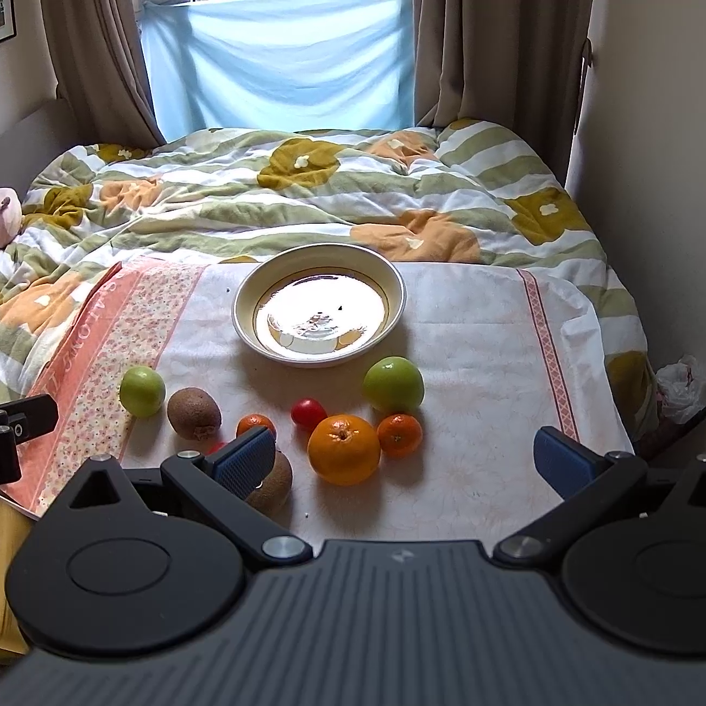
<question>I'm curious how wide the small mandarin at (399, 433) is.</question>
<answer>0.039 meters</answer>
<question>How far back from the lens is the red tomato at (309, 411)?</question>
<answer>0.364 meters</answer>
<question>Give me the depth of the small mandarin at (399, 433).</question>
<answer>0.342 meters</answer>
